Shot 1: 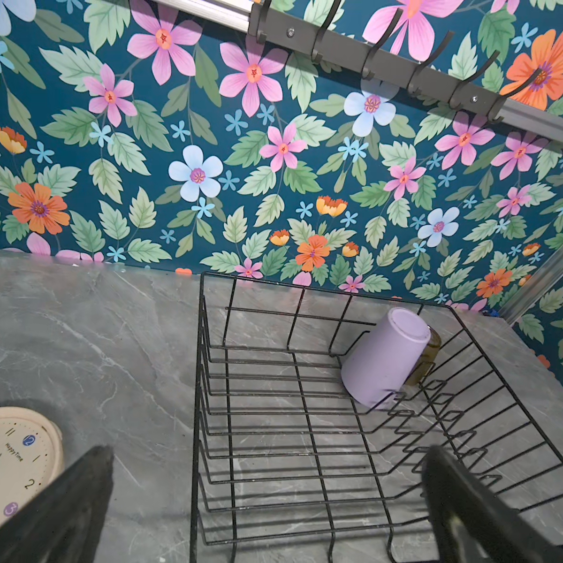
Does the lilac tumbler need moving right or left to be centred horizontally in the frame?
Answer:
Left
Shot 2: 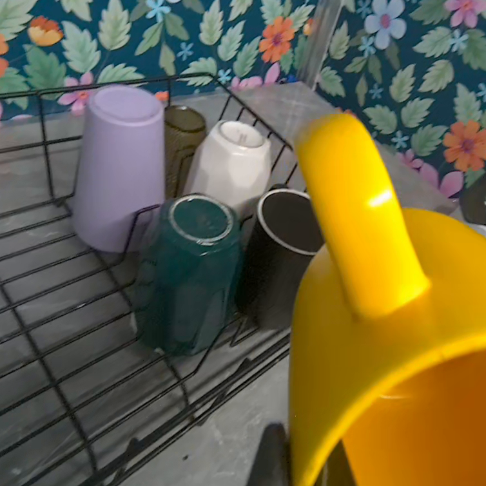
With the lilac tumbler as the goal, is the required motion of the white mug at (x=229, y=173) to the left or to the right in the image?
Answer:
Left
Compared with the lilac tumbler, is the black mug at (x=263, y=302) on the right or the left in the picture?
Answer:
Right
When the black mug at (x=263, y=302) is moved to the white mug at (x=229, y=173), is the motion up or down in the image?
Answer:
Up
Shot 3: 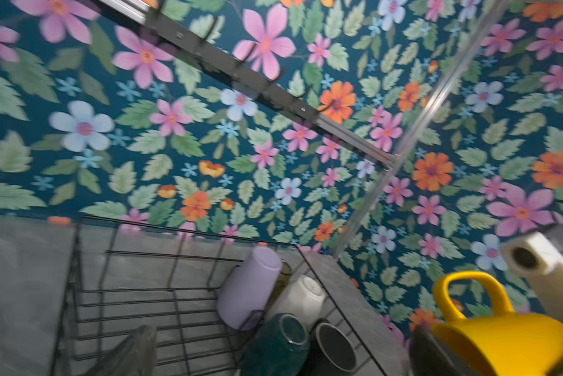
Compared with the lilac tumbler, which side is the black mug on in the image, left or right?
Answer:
Right
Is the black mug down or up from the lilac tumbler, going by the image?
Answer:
Down
